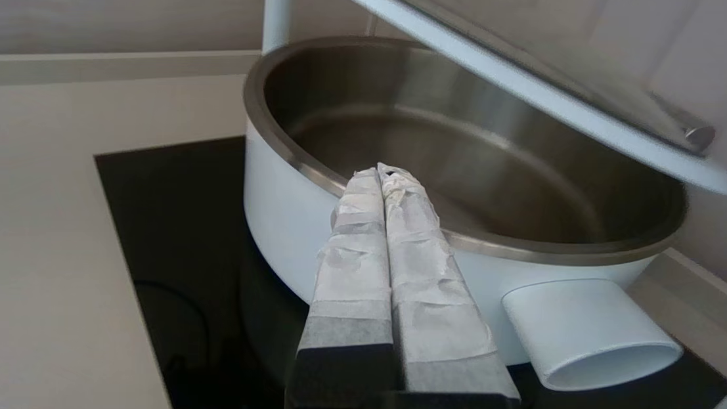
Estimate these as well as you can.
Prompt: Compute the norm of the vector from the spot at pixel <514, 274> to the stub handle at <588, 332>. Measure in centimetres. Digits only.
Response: 4.2

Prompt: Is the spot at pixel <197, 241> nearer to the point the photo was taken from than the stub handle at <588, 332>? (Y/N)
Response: N

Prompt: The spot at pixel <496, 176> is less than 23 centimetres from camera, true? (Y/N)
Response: N

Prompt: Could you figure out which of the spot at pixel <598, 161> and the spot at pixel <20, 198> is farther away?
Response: spot at pixel <598, 161>

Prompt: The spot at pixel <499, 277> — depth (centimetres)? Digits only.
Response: 22.1

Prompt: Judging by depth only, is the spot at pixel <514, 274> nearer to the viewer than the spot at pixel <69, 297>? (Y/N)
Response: Y

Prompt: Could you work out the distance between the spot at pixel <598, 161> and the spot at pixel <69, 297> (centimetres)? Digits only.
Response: 42.7

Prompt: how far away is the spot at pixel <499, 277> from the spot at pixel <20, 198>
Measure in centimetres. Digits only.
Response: 35.3

